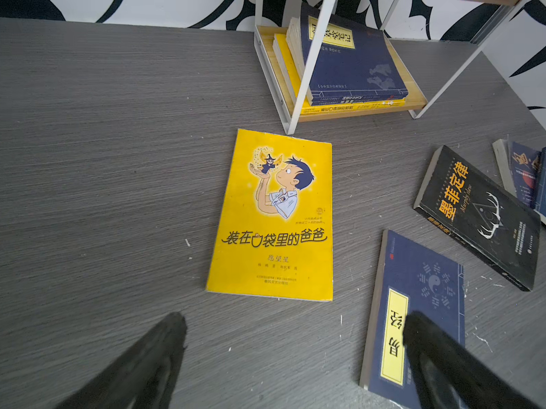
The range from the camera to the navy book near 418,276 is thirty-one centimetres.
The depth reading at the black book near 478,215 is thirty-six centimetres.
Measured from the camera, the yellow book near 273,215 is thirty centimetres away.
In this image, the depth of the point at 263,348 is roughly twenty-six centimetres.
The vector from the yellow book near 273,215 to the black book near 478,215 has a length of thirty-five centimetres.
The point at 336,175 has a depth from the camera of thirty-six centimetres.
